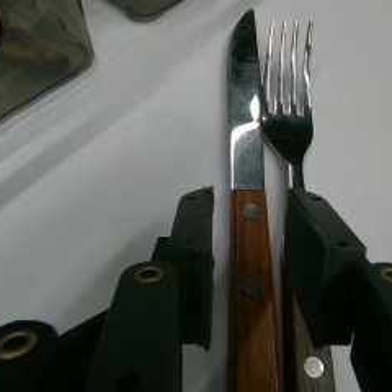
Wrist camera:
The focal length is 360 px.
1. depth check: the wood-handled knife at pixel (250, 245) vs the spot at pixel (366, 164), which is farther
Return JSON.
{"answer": "spot at pixel (366, 164)"}
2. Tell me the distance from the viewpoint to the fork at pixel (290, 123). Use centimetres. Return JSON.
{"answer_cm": 15.4}
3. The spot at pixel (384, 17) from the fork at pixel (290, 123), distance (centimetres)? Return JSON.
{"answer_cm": 10.3}
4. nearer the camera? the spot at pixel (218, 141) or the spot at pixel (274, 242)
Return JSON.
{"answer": "spot at pixel (274, 242)"}
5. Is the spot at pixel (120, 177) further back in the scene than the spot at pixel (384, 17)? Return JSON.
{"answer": false}
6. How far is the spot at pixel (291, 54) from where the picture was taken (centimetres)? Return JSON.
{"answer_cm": 17.6}
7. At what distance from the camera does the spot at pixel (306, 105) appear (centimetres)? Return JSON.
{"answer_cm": 16.0}
